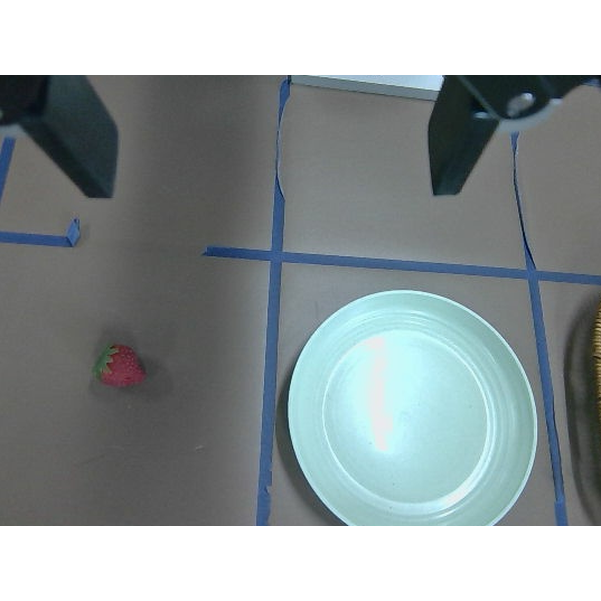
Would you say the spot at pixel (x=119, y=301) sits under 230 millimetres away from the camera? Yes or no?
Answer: no
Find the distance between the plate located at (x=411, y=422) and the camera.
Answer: 411 millimetres
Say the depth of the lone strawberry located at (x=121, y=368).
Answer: 382 millimetres
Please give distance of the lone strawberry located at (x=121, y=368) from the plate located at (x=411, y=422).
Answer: 224 millimetres
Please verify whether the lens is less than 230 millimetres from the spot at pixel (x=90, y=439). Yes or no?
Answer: no
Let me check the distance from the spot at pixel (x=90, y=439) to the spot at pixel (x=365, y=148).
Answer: 351 millimetres
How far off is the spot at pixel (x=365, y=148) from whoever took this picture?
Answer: 507 millimetres
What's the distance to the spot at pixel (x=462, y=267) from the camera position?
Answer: 474 millimetres
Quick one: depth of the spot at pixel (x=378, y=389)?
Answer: 417 millimetres
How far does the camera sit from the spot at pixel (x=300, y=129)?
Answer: 505 millimetres
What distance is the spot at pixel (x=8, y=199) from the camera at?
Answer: 445 millimetres
